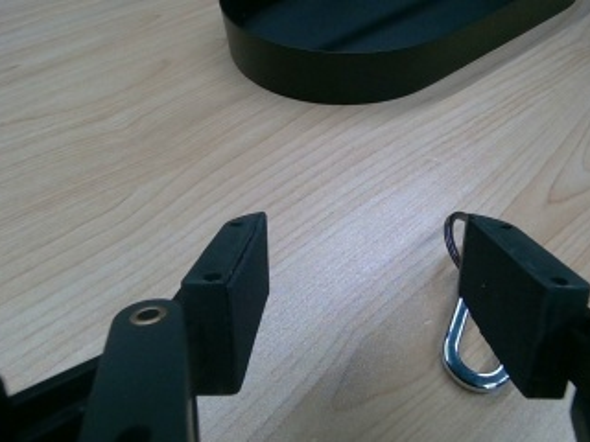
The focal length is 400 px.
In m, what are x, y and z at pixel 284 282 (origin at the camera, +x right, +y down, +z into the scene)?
(-0.004, 0.024, 0.157)

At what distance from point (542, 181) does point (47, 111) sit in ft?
0.862

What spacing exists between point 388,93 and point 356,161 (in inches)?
2.05

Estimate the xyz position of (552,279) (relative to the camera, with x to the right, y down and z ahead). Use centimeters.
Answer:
(4.6, 1.0, 6.8)

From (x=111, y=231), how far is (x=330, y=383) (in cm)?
11.4

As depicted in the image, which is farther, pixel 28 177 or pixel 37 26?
pixel 37 26

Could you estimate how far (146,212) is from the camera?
184mm

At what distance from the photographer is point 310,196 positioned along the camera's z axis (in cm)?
18.3

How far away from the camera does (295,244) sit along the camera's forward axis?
6.60 inches

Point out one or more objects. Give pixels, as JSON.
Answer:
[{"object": "keyring", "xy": [465, 354]}]

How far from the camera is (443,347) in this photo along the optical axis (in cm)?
13.4

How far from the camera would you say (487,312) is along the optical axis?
86 millimetres

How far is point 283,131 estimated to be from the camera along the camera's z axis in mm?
211

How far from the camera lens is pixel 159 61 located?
258 millimetres

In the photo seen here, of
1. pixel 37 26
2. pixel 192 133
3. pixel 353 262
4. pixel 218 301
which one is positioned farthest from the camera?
pixel 37 26

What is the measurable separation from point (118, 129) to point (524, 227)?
0.674 ft

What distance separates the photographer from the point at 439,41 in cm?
20.9

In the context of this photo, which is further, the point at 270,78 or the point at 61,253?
the point at 270,78
